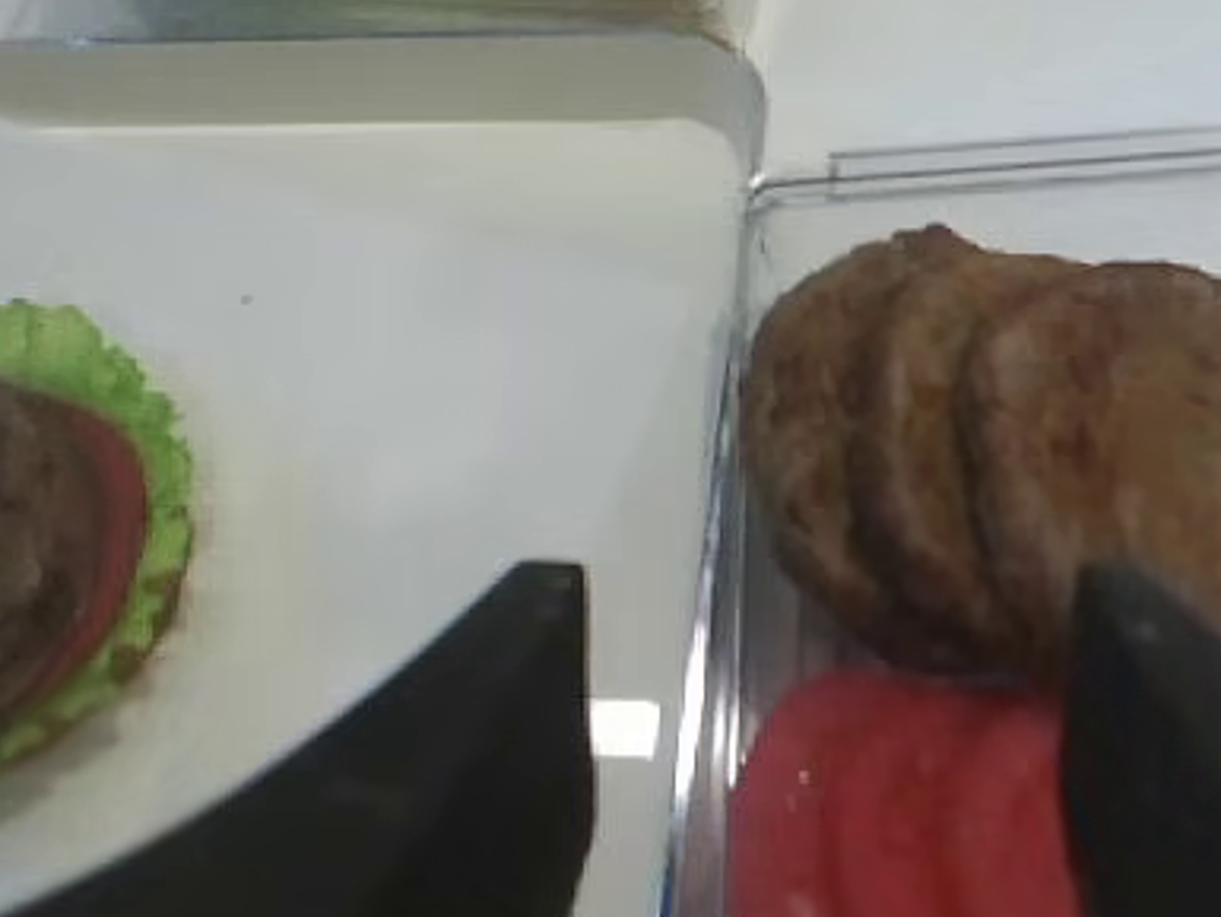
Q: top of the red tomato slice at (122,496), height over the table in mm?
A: 34 millimeters
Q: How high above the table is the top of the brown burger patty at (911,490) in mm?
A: 58 millimeters
